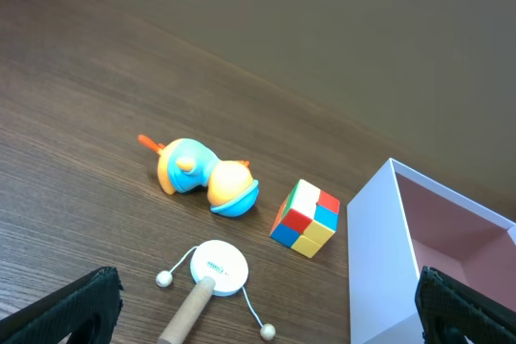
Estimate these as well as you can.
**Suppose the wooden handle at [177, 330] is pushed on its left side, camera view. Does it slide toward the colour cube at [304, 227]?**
yes

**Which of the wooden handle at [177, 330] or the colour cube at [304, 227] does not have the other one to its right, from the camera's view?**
the colour cube

